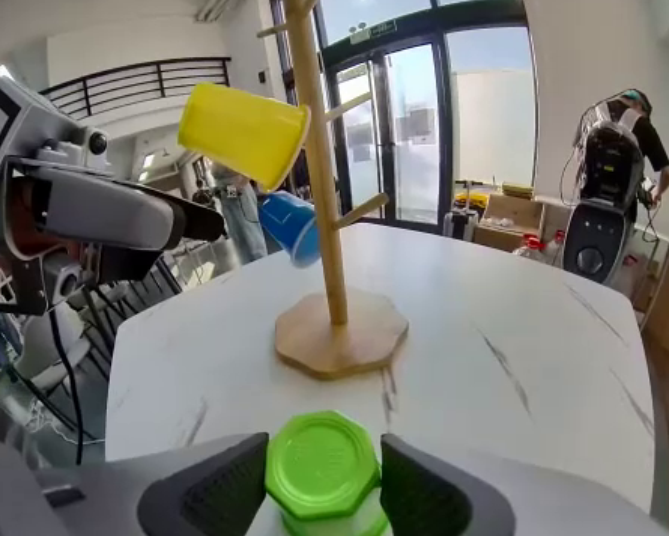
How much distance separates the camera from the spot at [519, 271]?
Around 14.0in.
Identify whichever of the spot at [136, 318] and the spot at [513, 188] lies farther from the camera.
It would be the spot at [513, 188].
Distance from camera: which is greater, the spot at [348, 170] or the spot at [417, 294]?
The spot at [348, 170] is the farther one.
